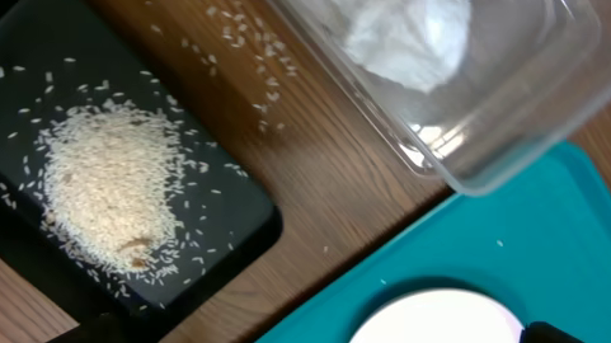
depth at the spot at (229, 301)	37.6 cm
the spot at (531, 240) range from camera	36.6 cm
the spot at (20, 187) distance from lens	34.9 cm
the spot at (69, 161) z distance from camera	34.3 cm
the spot at (452, 342)/the spot at (419, 6) farther from lens	the spot at (452, 342)
3D dist the spot at (20, 187) to the spot at (531, 240)	44.6 cm
